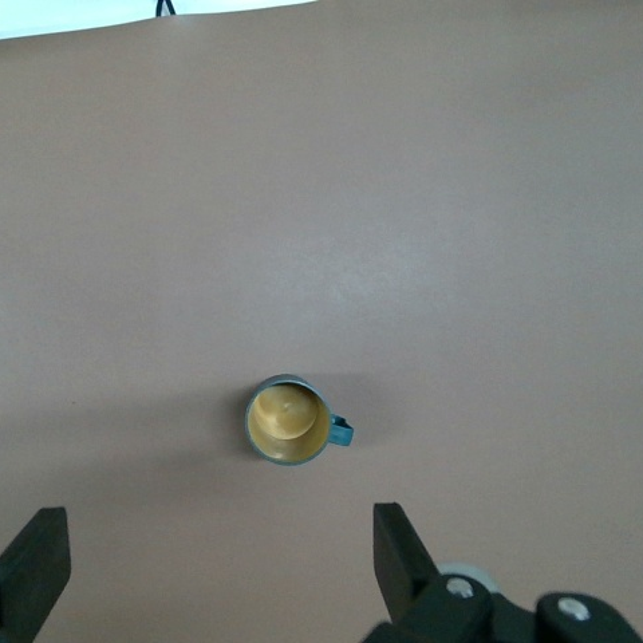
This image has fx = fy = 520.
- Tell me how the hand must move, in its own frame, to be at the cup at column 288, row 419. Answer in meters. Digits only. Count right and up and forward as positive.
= 0.049, -0.095, 0.406
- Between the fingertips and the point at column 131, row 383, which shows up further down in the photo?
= the fingertips
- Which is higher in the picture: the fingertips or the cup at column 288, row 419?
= the cup at column 288, row 419
